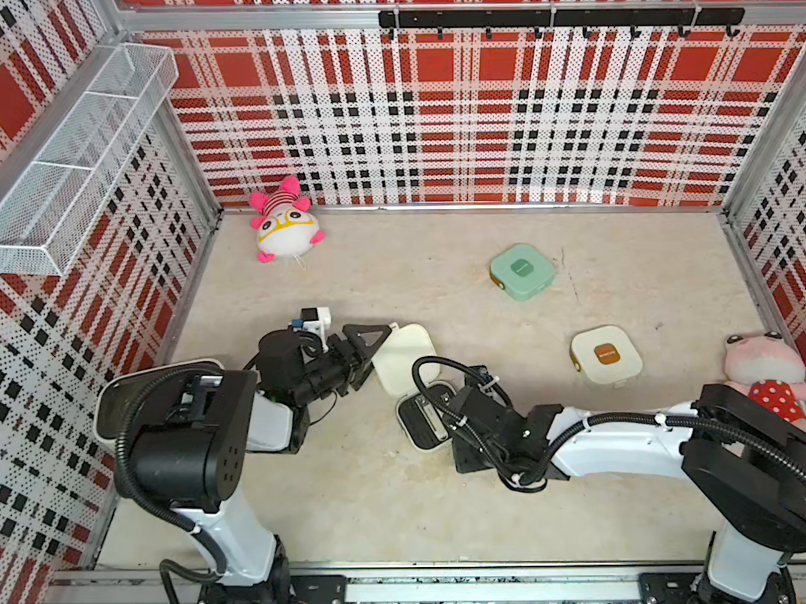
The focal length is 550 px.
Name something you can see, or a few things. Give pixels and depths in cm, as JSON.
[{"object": "mint green manicure case", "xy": [523, 271], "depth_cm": 109.1}, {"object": "pink white owl plush", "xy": [285, 226], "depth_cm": 110.3}, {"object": "white wire mesh shelf", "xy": [42, 225], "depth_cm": 69.7}]
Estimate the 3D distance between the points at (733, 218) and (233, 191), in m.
1.141
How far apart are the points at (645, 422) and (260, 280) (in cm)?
82.1
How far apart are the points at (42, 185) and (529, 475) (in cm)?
71.7
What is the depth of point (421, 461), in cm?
88.1
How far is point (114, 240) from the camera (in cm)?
93.4
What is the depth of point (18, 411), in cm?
72.1
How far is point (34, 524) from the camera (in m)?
0.746
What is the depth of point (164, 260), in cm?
108.9
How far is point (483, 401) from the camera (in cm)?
69.5
